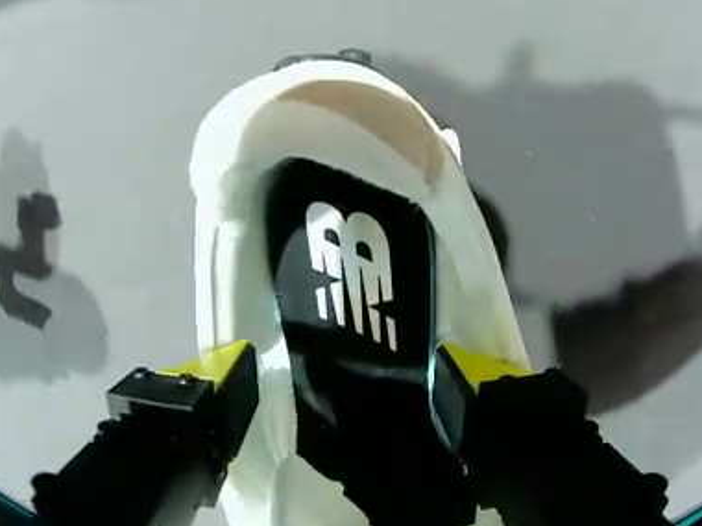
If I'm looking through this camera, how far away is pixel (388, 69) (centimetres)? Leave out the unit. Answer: 16.5
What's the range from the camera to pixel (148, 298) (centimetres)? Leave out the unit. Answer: 19.9
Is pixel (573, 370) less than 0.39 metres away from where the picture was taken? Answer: Yes.
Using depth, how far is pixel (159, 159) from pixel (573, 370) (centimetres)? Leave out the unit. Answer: 25.0
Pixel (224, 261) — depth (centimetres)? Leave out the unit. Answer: 10.8
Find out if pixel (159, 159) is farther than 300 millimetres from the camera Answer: No.
